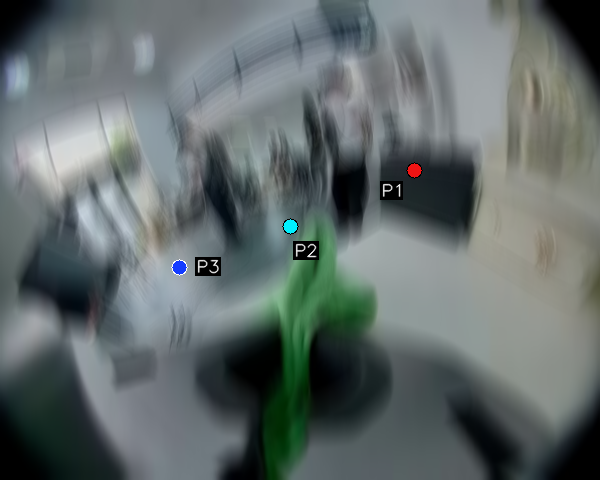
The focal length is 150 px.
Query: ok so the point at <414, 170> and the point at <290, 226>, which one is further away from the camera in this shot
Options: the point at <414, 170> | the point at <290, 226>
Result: the point at <290, 226>
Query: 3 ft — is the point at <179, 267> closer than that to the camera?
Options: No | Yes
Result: No
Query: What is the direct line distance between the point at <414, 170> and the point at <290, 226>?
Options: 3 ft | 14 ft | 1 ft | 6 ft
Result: 6 ft
